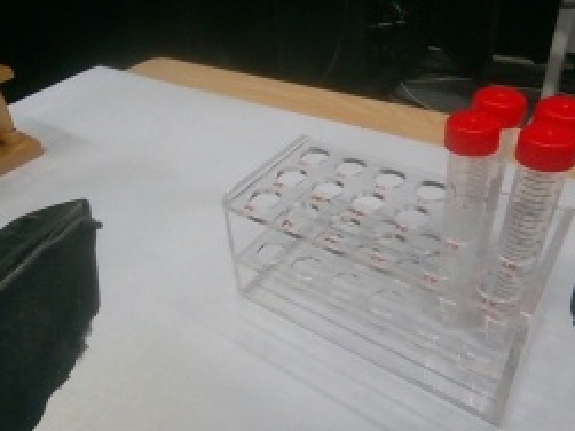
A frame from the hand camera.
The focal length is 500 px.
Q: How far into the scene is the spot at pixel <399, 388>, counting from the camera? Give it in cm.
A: around 24.8 centimeters
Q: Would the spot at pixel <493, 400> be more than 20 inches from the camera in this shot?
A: nope
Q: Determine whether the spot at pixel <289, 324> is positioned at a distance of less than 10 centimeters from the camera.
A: nope
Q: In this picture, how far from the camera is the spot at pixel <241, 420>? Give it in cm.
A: around 24.1 centimeters
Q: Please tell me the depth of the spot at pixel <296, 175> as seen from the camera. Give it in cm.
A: around 29.0 centimeters
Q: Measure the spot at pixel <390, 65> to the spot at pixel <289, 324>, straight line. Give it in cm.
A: around 176.9 centimeters
